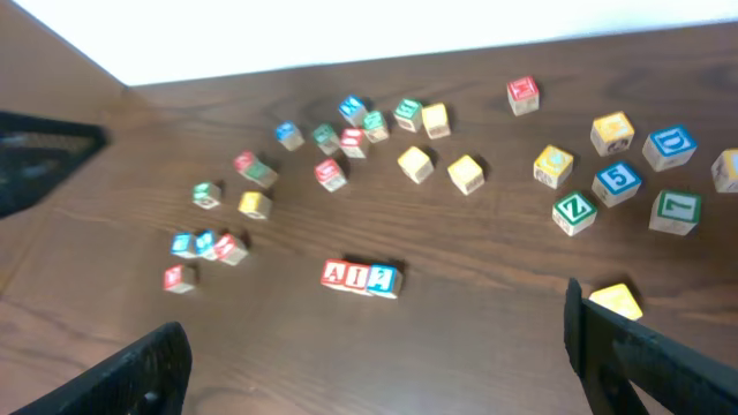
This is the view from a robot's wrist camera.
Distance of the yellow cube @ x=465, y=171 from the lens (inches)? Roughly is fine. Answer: 17 inches
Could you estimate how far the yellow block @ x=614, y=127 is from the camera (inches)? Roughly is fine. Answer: 16 inches
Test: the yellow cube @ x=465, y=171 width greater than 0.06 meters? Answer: no
